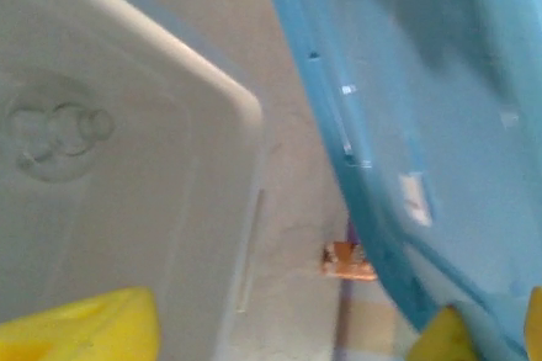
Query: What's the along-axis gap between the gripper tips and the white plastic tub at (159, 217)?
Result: I'd say 24.3 centimetres.
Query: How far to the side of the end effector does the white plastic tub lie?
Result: Something like 14.0 centimetres left.
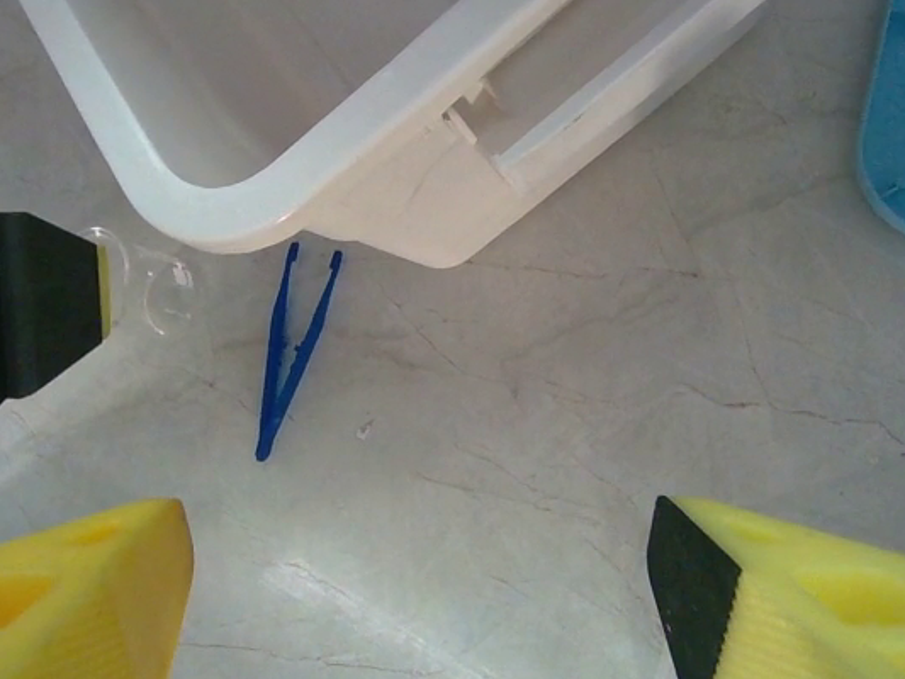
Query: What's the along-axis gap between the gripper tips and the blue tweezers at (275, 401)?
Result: I'd say 19.8 centimetres.
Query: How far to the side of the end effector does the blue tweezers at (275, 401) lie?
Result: Something like 6.8 centimetres left.
